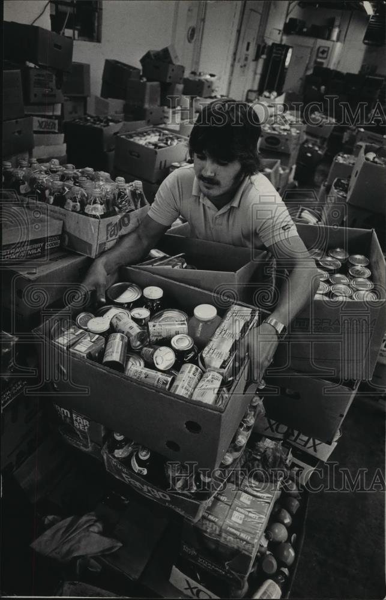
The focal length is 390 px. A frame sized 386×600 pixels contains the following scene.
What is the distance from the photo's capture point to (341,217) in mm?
3047

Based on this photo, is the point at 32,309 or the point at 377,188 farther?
the point at 377,188

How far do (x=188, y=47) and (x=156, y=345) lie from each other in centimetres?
753

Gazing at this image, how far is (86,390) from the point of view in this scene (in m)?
1.25

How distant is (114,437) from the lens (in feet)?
4.41

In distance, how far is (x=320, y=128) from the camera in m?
6.56

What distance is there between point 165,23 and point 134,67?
1.53 metres

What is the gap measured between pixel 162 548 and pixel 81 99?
4334 mm

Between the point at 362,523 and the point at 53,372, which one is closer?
the point at 53,372

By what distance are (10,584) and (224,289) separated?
1453 mm

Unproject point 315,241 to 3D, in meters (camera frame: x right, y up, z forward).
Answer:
(0.71, 0.34, 2.24)

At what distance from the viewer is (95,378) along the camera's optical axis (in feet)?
3.91

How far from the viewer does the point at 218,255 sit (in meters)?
1.82

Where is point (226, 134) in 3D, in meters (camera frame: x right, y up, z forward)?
(0.14, 0.69, 1.60)

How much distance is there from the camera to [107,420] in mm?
1277

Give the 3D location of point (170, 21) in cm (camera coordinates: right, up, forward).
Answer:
(-37, 452, 627)

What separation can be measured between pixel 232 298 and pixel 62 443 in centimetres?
96

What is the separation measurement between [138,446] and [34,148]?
2.58 meters

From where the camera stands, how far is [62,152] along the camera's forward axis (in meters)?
3.26

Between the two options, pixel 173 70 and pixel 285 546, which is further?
pixel 173 70

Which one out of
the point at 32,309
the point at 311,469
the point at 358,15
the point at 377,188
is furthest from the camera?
the point at 358,15

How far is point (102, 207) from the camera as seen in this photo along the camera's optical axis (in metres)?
1.64

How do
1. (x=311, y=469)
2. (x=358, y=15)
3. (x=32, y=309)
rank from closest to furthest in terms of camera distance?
(x=32, y=309), (x=311, y=469), (x=358, y=15)
